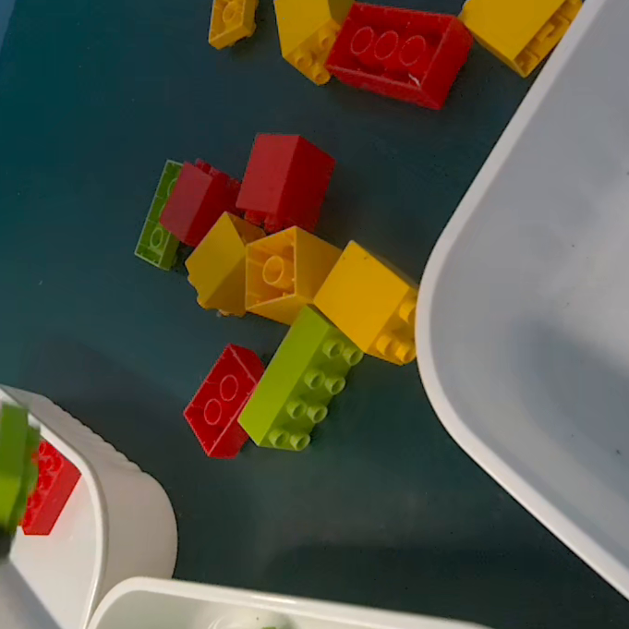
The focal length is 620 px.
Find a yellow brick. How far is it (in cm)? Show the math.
Position in the image: (368, 292)
Edges: (353, 341), (400, 273)
Size in the image = sqrt((400 - 353)^2 + (341 - 273)^2) = 83 px
Actual size: about 3.3 cm
Depth = focal length * actual size / size in the image = 620 * 3.3 / 83 = 24.7 cm
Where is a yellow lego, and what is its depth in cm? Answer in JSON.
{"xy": [522, 11], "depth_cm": 25.3}
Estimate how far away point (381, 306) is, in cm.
25.8
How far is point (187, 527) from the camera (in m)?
0.359
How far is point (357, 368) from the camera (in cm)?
29.6
